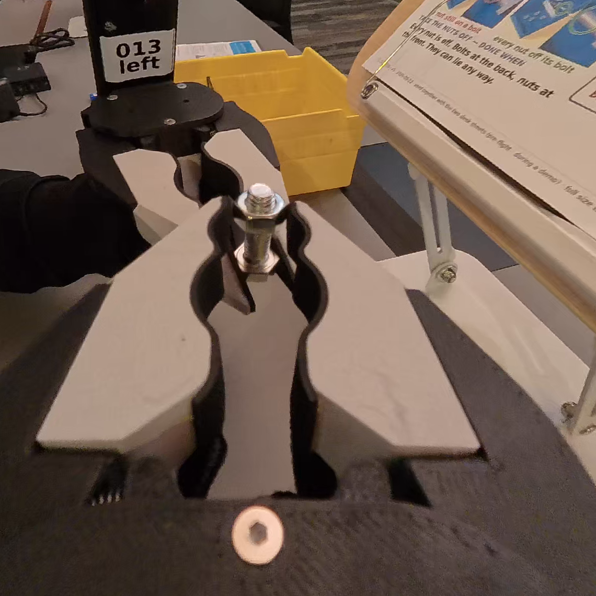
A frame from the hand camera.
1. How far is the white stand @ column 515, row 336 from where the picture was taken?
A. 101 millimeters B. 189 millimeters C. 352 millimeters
C
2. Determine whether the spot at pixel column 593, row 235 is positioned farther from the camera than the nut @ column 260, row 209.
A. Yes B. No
A
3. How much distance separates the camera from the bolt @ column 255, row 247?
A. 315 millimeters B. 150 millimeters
B
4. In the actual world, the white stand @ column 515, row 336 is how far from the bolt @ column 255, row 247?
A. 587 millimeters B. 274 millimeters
B
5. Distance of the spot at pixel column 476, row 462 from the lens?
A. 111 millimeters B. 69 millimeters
B
